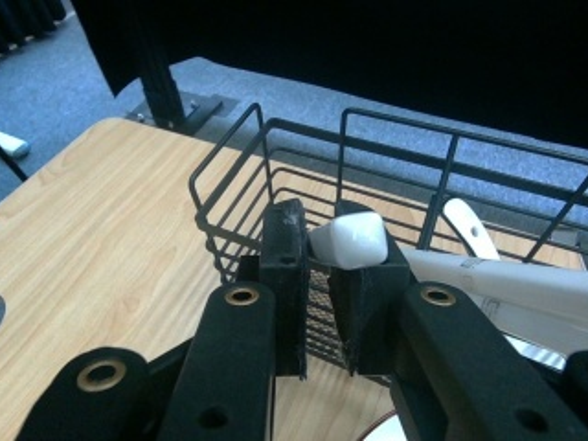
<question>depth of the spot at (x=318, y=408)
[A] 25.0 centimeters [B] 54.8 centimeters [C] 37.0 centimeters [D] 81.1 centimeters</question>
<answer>A</answer>
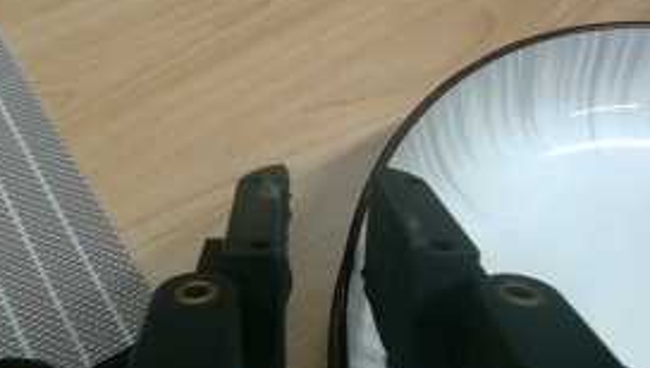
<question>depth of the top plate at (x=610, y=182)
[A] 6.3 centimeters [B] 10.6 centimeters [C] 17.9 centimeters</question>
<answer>C</answer>
